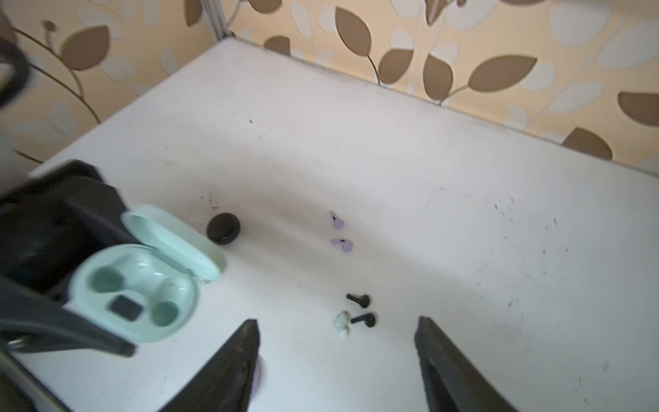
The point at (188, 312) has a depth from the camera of 136 mm.
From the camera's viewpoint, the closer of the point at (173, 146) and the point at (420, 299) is the point at (420, 299).
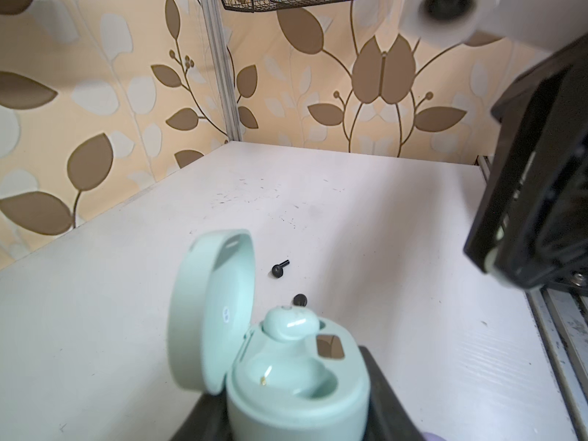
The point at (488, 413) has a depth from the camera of 201 mm.
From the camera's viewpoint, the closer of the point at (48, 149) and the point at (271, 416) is the point at (271, 416).
